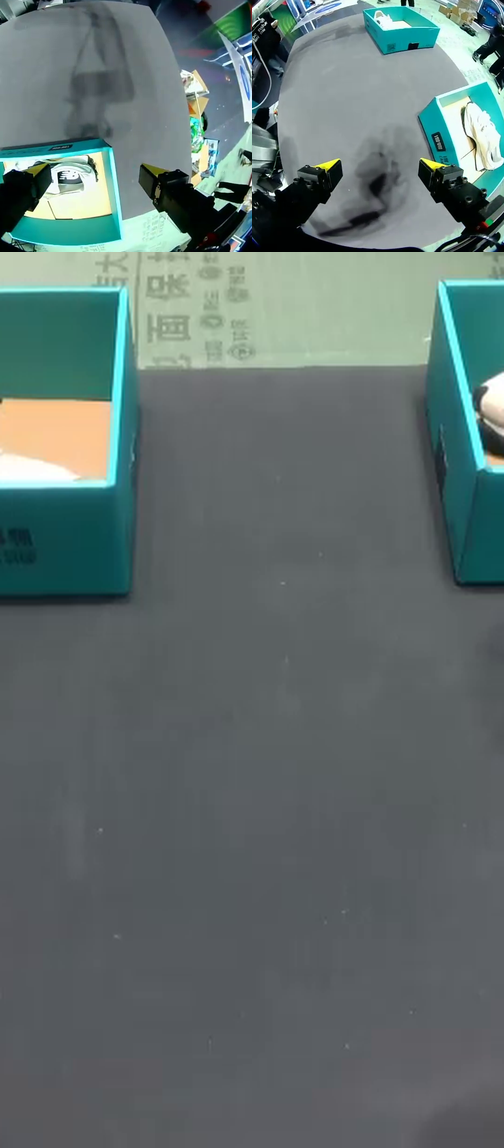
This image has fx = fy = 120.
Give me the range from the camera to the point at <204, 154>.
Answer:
approximately 1.266 m
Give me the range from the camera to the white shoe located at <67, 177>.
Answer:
approximately 0.281 m
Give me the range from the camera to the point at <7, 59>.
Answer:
approximately 0.240 m
